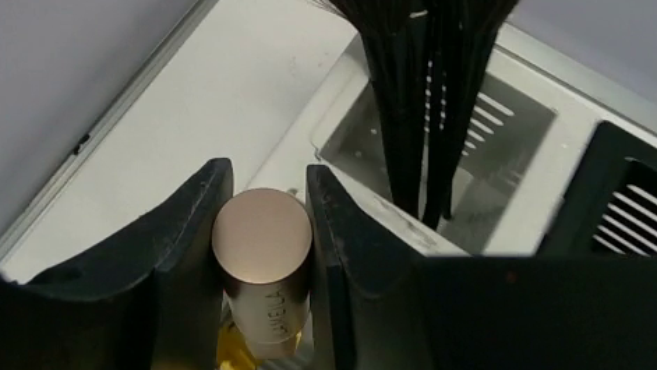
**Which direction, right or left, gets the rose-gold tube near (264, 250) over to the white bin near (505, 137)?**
right

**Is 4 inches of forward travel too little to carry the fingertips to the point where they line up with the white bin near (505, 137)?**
No.

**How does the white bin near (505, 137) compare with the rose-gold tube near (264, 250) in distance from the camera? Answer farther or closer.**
farther

